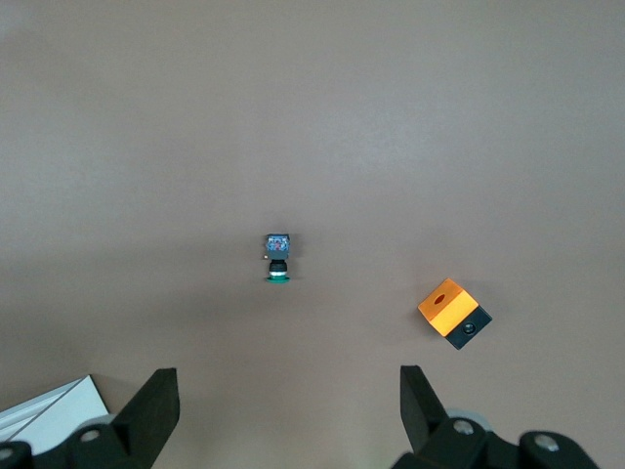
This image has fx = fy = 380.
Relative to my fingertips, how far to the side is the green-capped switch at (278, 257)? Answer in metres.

left by 0.042

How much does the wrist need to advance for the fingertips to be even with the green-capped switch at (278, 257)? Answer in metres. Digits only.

0.441

